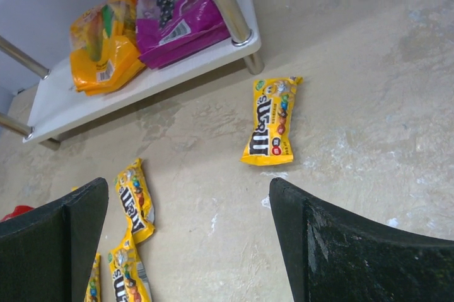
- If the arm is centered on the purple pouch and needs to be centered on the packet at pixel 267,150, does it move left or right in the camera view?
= right
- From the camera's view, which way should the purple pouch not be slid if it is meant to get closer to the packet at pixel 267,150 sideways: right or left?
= left
